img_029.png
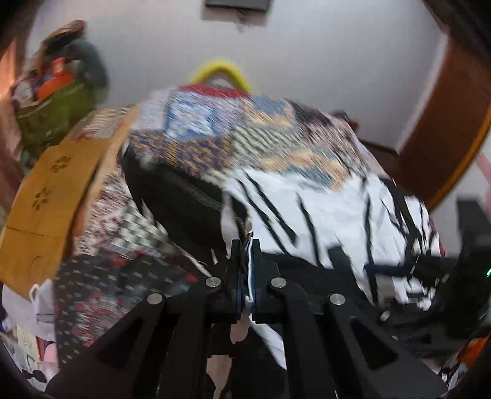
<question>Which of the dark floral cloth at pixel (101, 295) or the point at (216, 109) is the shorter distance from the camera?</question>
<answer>the dark floral cloth at pixel (101, 295)</answer>
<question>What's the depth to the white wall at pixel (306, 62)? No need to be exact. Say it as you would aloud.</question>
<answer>one thousand sixty-three millimetres</answer>
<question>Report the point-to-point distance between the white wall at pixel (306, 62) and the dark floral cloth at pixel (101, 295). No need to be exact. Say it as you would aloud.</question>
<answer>one thousand five hundred sixty-two millimetres</answer>
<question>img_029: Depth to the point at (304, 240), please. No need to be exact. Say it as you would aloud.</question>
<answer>two hundred twenty-eight millimetres</answer>
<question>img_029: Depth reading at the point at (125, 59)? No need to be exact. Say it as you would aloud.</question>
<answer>eight hundred twenty-six millimetres</answer>
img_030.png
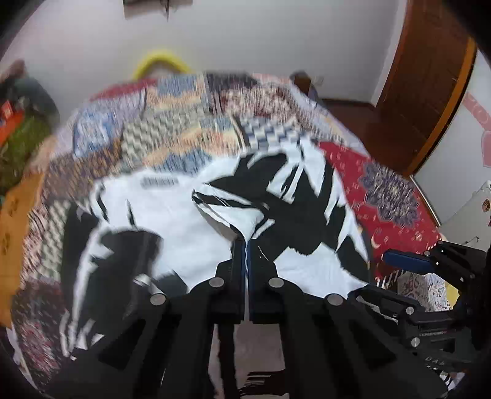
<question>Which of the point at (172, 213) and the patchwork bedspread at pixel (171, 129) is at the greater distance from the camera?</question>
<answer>the patchwork bedspread at pixel (171, 129)</answer>
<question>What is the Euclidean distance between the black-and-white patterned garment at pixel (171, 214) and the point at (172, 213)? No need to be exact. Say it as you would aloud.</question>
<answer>two millimetres</answer>
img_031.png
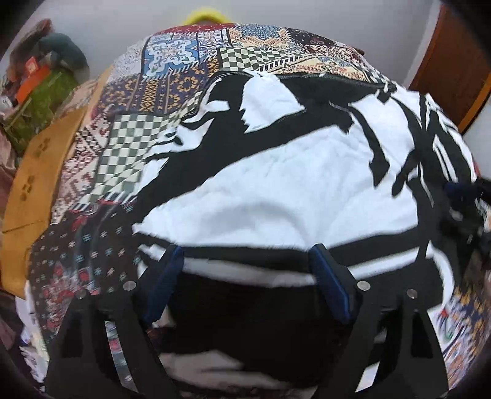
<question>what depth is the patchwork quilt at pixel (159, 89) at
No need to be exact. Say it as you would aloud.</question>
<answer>three hundred millimetres</answer>
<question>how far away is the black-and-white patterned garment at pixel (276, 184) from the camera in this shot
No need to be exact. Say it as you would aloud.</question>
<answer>one hundred seventeen millimetres</answer>
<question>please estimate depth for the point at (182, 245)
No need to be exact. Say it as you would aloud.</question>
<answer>one hundred nine millimetres</answer>
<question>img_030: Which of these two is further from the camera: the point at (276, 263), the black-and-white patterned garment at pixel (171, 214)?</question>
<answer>the black-and-white patterned garment at pixel (171, 214)</answer>
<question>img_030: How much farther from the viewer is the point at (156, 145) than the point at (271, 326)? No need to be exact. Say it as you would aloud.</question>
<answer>one hundred ninety-six millimetres</answer>
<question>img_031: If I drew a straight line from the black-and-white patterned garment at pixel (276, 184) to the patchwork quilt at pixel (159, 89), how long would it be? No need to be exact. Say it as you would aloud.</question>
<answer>three hundred thirty-four millimetres</answer>
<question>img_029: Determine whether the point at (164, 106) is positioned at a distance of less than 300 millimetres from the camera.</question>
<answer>no</answer>
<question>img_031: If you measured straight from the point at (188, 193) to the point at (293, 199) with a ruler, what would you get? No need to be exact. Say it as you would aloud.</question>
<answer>sixty-eight millimetres</answer>
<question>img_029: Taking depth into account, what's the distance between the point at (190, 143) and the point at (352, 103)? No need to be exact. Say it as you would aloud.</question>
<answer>one thousand five hundred ninety millimetres</answer>
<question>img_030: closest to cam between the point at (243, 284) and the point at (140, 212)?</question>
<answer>the point at (243, 284)</answer>
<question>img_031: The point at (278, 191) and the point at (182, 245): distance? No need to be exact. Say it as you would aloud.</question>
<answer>sixty-eight millimetres</answer>
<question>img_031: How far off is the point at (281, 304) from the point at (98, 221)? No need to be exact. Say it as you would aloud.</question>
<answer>one hundred seventy-four millimetres</answer>
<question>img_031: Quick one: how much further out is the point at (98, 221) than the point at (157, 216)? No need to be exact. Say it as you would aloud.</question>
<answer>twenty-three millimetres</answer>
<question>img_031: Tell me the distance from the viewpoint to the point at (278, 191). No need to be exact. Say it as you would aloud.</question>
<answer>one hundred sixteen millimetres</answer>
